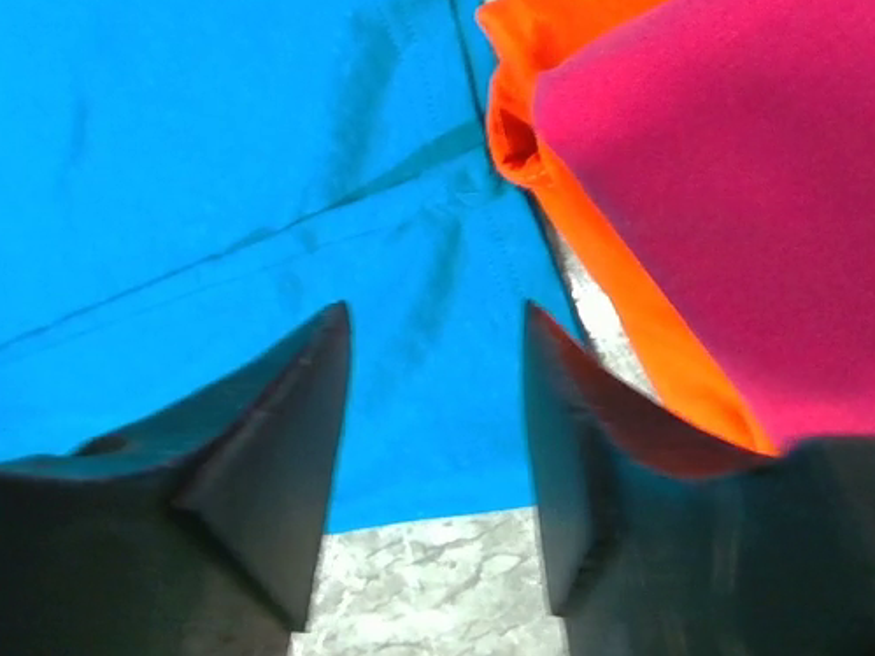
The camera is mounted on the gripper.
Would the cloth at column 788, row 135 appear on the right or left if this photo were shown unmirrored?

right

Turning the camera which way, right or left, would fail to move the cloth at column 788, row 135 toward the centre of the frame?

left

